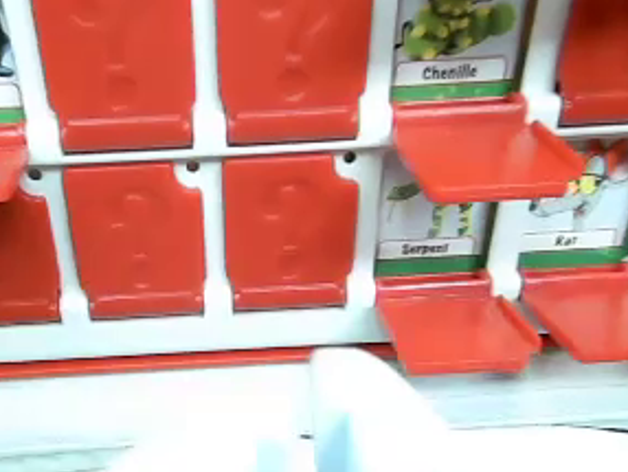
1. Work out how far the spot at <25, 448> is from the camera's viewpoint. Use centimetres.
around 17.5 cm
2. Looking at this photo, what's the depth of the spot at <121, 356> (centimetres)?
around 17.5 cm
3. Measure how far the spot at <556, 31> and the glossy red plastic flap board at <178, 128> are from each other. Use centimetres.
around 7.3 cm
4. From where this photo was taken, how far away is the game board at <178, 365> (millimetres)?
around 176 mm
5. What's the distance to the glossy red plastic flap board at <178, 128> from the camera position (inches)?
around 5.7 in
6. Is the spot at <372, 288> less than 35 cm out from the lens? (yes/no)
yes
